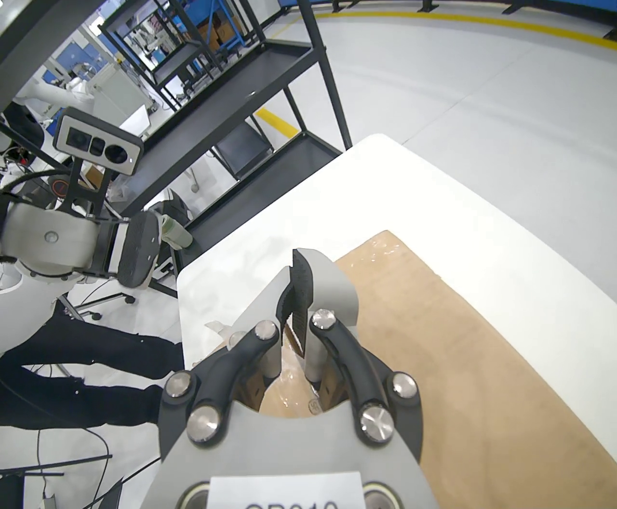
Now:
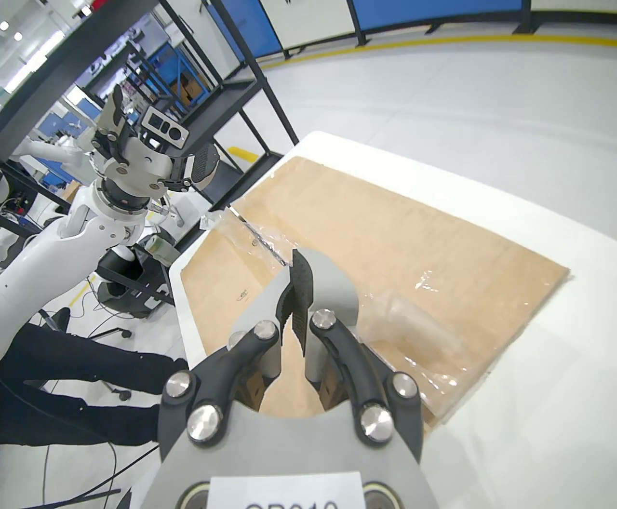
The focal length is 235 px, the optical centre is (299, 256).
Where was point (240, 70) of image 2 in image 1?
[280, 16]
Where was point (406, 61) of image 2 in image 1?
[477, 41]
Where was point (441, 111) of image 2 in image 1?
[512, 113]
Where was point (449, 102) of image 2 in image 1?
[524, 105]
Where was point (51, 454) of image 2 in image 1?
hidden
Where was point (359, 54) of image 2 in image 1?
[423, 21]
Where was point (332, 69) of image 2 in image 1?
[387, 33]
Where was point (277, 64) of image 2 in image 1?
[323, 16]
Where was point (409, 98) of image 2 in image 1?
[476, 88]
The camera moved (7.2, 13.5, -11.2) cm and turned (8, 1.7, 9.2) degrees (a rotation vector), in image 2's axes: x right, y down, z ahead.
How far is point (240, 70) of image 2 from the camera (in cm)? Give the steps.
Same point in image 1: (280, 16)
Lens distortion: too large to triangulate
Depth: about 356.1 cm
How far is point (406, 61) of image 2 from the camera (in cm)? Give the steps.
Same point in image 1: (477, 41)
Lens distortion: too large to triangulate
Depth: about 165.6 cm
